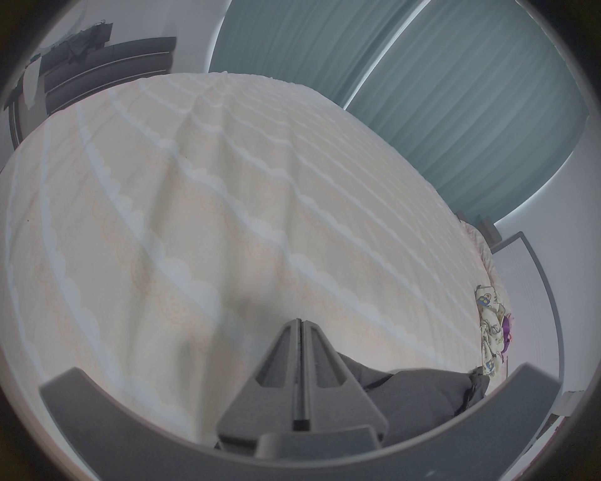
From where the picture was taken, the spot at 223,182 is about 146 mm away.
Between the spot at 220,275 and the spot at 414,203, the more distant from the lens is the spot at 414,203.
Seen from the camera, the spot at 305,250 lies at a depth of 157 mm.
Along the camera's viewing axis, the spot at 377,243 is 219 mm out.
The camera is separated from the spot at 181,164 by 137 mm.
